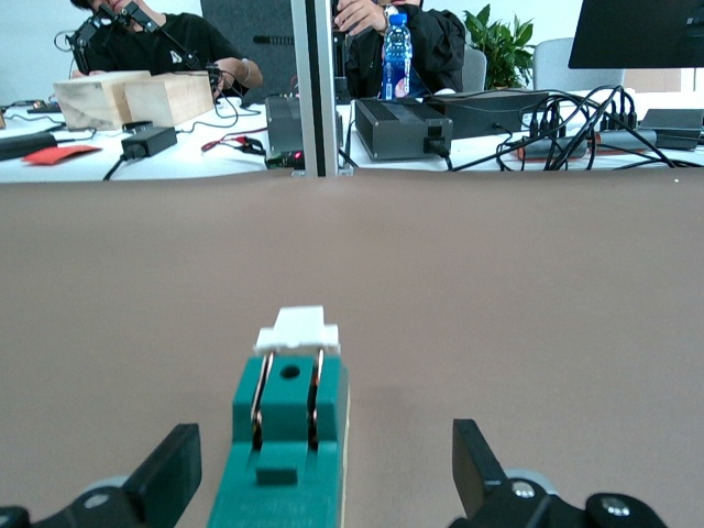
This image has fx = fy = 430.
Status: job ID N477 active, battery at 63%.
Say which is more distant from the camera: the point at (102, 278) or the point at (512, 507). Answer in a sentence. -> Of the point at (102, 278) and the point at (512, 507), the one sitting further away is the point at (102, 278).
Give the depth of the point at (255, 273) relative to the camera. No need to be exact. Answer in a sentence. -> The point at (255, 273) appears at a camera distance of 0.34 m.
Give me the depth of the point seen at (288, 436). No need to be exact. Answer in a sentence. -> The camera's distance to the point seen at (288, 436) comes out to 0.16 m.
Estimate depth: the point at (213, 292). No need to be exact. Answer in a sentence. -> Looking through the camera, the point at (213, 292) is about 0.32 m away.
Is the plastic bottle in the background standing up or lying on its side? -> The bottle is standing upright.
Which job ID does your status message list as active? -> N477
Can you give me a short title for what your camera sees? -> Teal Part Before a Cluttered Workbench
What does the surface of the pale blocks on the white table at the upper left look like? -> They have a light, natural wood-like finish.
